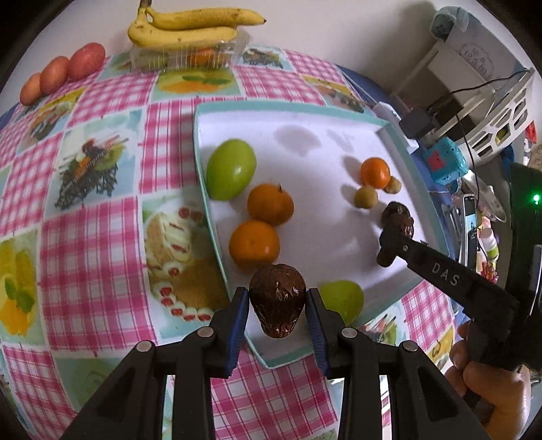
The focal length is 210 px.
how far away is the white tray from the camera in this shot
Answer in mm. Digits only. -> 236
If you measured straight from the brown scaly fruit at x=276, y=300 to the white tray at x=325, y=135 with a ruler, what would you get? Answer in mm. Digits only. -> 220
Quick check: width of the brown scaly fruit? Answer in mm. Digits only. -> 30
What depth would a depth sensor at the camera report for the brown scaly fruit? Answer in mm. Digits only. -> 102
